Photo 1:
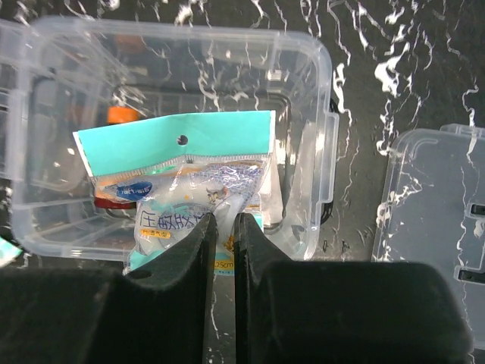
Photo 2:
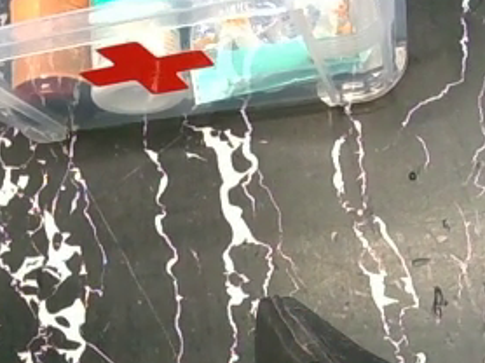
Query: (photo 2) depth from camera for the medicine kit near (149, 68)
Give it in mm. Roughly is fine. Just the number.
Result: 293
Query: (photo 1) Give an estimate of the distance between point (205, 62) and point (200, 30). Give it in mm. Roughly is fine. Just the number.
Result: 54
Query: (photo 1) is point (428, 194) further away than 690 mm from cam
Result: No
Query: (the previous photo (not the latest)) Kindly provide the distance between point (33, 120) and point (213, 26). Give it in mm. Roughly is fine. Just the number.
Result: 204
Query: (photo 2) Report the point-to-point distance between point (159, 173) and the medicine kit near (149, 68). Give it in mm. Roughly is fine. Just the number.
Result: 72
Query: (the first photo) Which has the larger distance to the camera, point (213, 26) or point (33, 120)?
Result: point (213, 26)
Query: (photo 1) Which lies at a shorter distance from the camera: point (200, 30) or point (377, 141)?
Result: point (200, 30)
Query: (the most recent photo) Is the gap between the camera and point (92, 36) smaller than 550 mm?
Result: Yes
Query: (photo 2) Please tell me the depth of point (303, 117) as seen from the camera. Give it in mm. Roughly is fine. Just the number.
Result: 339
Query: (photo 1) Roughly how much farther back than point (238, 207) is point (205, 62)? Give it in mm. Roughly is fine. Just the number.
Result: 110
